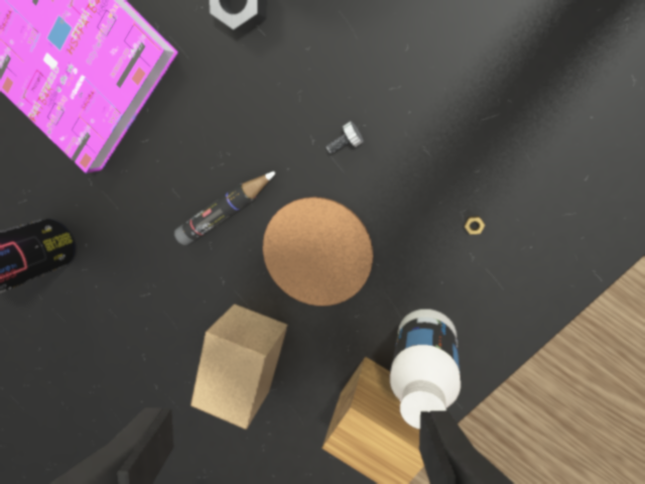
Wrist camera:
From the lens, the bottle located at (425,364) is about three hundred ten millimetres away.
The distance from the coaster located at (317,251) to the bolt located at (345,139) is one hundred two millimetres.
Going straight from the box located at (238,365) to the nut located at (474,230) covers two hundred twenty-eight millimetres.
